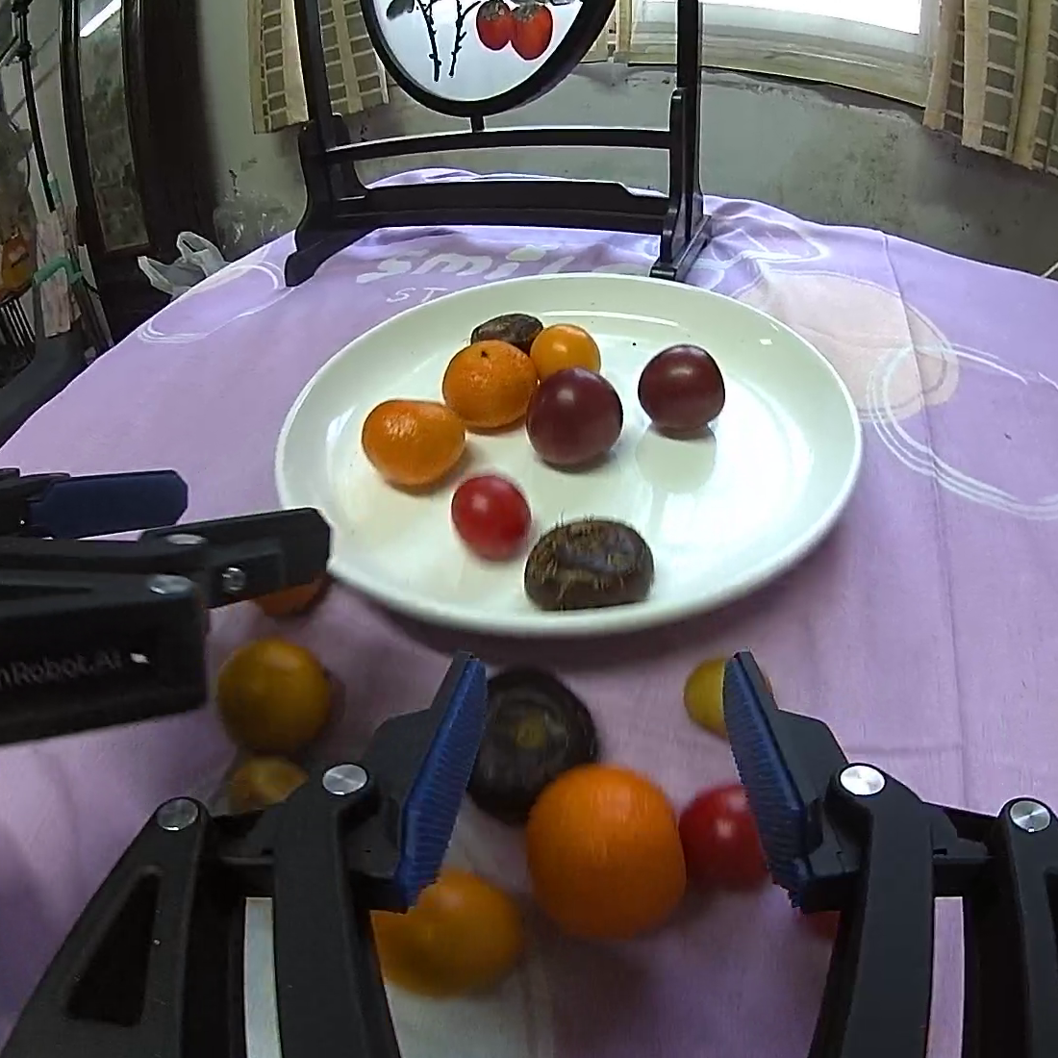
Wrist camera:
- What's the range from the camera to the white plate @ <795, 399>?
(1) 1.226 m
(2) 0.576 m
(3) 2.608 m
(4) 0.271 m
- (4)
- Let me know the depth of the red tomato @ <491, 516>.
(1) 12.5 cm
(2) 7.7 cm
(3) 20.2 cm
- (3)
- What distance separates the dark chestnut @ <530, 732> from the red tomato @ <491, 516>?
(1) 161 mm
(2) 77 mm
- (2)
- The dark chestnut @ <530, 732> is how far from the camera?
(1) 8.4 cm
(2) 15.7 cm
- (2)
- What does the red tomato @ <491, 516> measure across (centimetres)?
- 2.7 cm.
